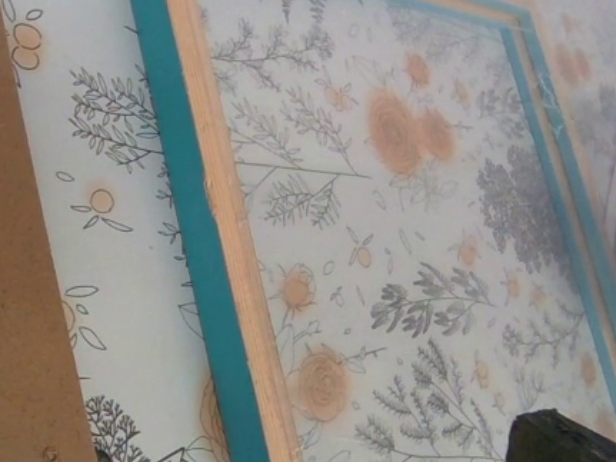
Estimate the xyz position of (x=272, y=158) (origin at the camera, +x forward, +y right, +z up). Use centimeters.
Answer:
(25.8, -1.6, 3.0)

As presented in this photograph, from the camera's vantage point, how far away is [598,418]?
1.379 feet

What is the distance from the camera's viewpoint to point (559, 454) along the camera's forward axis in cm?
8.7

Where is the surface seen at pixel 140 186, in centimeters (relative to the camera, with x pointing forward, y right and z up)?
(20.7, -5.8, 1.5)

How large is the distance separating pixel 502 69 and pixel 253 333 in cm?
31.8

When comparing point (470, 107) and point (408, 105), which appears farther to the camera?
point (470, 107)

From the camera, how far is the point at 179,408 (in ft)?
0.649

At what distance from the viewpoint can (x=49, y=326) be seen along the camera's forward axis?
166 mm

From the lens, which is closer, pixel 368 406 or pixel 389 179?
pixel 368 406

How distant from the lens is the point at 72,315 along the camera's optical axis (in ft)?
0.583

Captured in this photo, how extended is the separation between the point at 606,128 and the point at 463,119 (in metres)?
0.246

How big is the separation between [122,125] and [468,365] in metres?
0.213

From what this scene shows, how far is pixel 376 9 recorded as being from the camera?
348mm

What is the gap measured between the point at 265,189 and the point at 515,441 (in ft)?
0.546

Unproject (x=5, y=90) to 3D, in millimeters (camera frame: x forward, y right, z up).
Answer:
(172, -90, 42)

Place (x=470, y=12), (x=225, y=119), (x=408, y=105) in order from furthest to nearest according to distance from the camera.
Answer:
(x=470, y=12), (x=408, y=105), (x=225, y=119)

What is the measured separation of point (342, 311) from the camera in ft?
0.878

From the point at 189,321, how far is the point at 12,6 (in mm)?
119

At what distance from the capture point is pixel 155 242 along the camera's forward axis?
8.11 inches

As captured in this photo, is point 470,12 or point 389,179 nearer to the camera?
point 389,179

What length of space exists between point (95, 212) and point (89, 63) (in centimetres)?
5.3

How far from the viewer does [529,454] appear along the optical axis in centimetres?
9.5

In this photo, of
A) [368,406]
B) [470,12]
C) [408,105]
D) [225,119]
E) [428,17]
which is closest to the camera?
[225,119]
